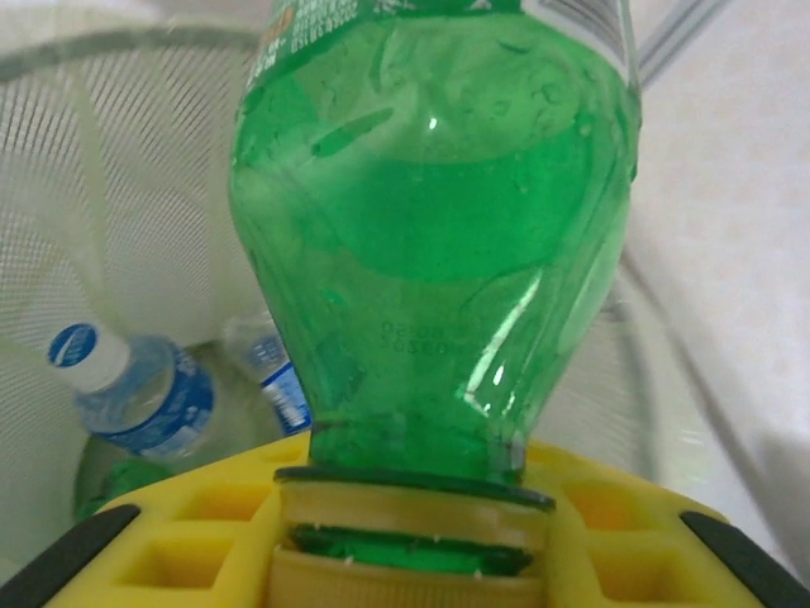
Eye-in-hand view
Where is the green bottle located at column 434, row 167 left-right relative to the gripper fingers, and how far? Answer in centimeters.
right: 0.4 cm

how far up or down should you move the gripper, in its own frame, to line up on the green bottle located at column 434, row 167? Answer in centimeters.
up: 5.4 cm

